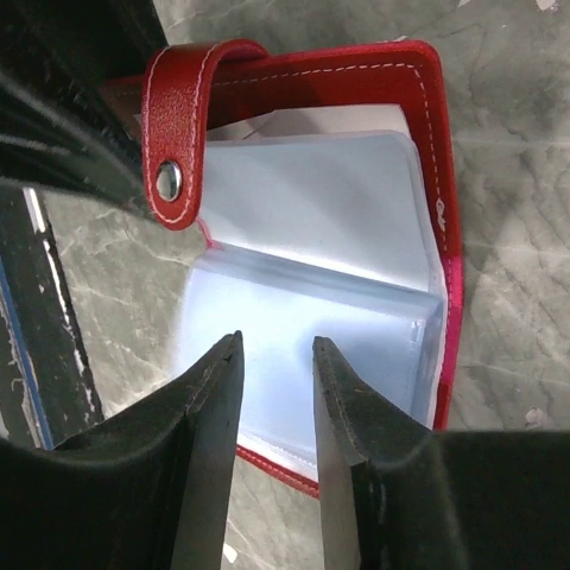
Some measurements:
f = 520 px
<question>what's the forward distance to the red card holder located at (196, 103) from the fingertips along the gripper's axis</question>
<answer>About 2.0 centimetres.</answer>
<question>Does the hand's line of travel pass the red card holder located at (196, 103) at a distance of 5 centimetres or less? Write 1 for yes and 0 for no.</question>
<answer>0</answer>
